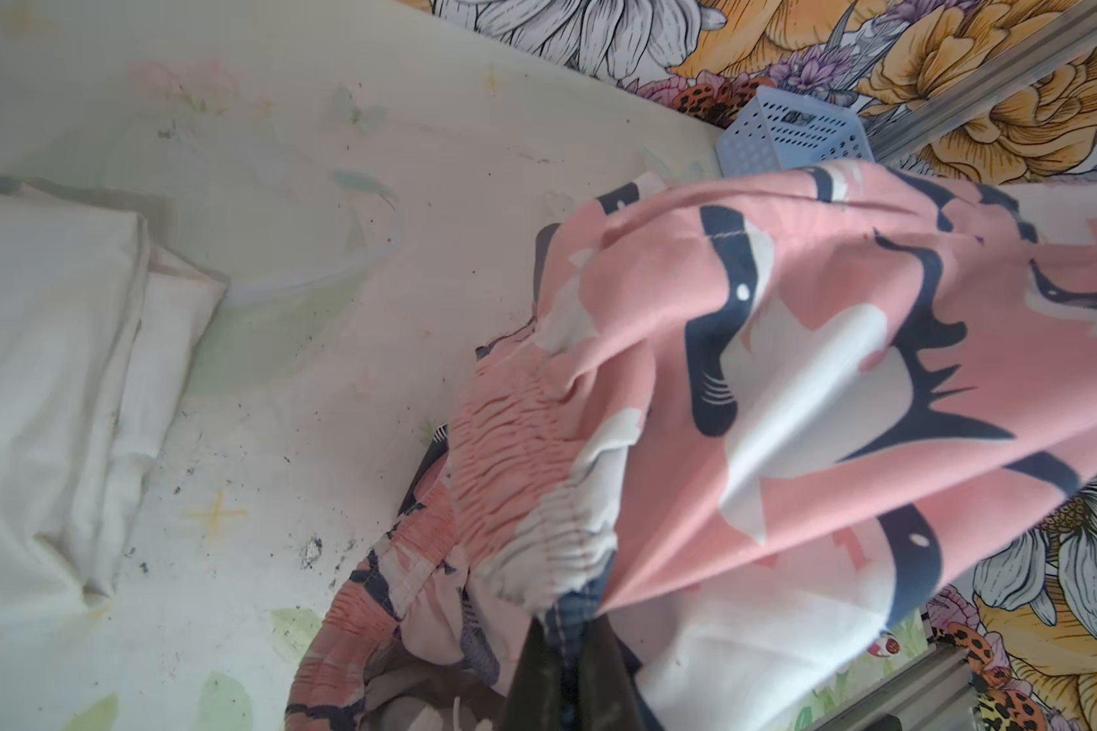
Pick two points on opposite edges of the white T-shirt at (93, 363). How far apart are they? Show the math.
True size ~ 20.9 cm
Opposite edges: (93, 206), (93, 608)
Size in pixels = 608 - 206 = 402 px
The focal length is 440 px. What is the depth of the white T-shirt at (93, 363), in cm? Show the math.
Distance from the camera = focal length * true size / size in pixels = 440 * 20.9 / 402 = 22.9 cm
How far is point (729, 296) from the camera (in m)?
0.118
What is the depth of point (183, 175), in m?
0.305
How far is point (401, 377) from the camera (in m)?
0.345
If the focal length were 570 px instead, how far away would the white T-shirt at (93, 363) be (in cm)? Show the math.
Distance from the camera = focal length * true size / size in pixels = 570 * 20.9 / 402 = 29.6 cm
